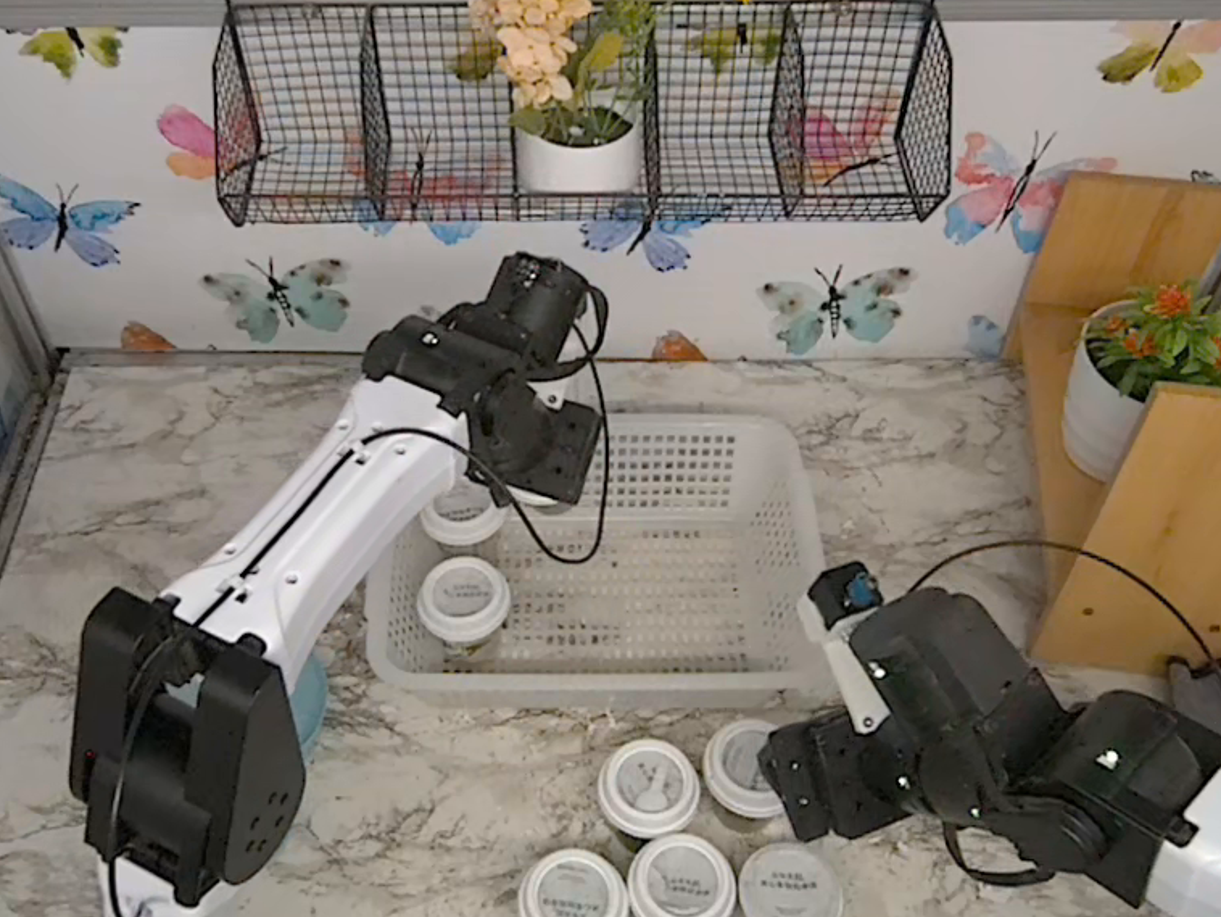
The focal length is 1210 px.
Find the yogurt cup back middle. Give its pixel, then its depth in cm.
(645, 787), 87.1 cm
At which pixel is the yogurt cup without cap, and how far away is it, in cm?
(790, 895), 83.8 cm
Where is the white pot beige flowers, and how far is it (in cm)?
(569, 50), 83.8 cm
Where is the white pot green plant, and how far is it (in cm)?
(1125, 347), 94.3 cm
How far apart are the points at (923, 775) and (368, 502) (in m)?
0.321
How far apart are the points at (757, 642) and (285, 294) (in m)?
0.582
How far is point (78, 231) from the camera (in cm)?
115.5
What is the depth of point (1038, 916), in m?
0.880
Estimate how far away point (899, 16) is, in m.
0.949
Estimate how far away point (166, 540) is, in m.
1.093
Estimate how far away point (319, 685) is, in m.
0.977
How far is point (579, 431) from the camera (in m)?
0.827
